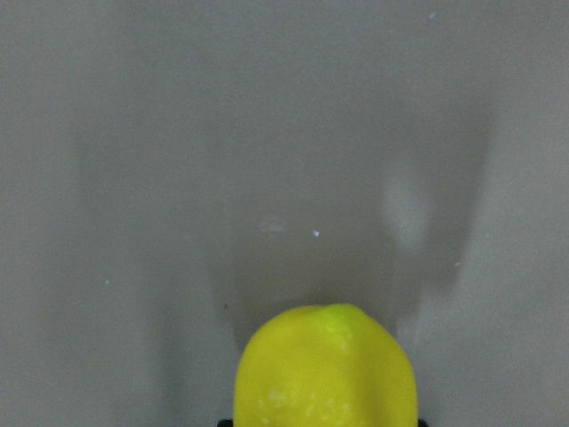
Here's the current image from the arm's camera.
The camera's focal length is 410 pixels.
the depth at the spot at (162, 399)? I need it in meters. Close to 0.189 meters.
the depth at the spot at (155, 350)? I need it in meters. Close to 0.180 meters.
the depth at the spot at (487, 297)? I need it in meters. Close to 0.163 meters.
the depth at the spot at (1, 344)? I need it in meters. Close to 0.183 meters.
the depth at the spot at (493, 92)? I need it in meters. Close to 0.138 meters.
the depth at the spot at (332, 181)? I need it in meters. Close to 0.151 meters.
